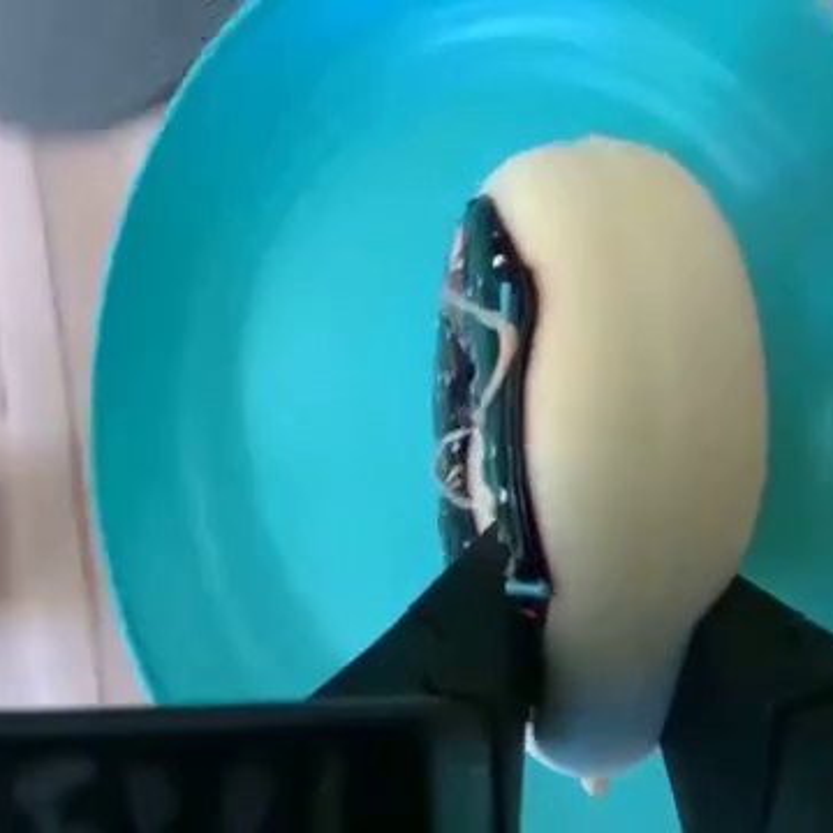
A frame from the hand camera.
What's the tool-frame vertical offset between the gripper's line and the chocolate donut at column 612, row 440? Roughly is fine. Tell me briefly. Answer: 3 cm up relative to the gripper axis.
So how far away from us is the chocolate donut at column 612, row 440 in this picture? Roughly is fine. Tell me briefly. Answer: Somewhere near 7 cm.
